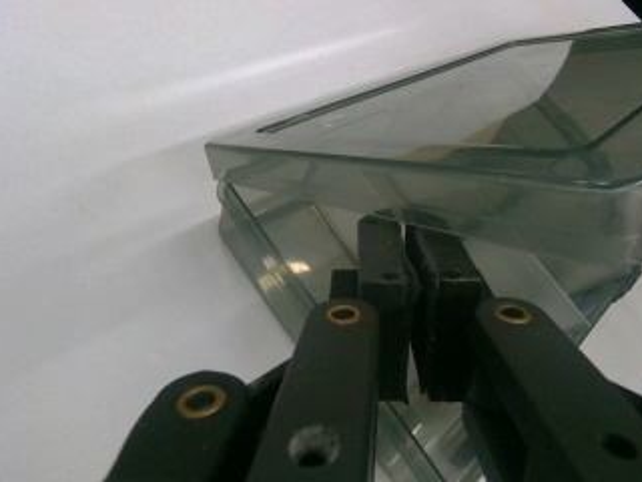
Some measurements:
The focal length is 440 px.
The distance from the camera to the spot at pixel (526, 223) comes out to 6.7 cm.
The spot at pixel (45, 207) lies at roughly 17.2 cm from the camera.
Measured from the camera, the spot at pixel (506, 37) is 33.4 cm away.
The camera sees the spot at pixel (181, 55) at a depth of 22.4 cm.
The distance between the lens and the spot at pixel (63, 139) is 18.6 cm.
The distance from the camera to the spot at pixel (332, 316) is 7.3 cm.
In camera coordinates, the spot at pixel (490, 358) has a depth of 6.4 cm.
